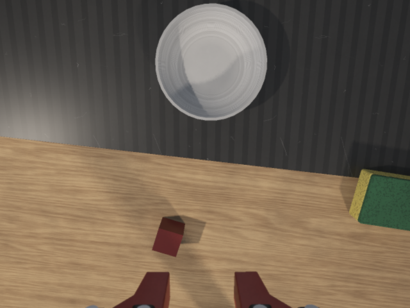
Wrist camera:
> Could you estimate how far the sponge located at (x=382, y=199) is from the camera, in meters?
0.352 meters
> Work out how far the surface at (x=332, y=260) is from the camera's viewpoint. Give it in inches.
15.9 inches
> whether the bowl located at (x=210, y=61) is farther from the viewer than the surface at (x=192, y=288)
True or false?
False
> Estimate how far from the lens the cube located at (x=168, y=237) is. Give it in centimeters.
36.3 centimeters
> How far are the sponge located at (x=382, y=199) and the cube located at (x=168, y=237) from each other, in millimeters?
270 millimeters
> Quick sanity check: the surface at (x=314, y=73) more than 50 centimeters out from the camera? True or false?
False
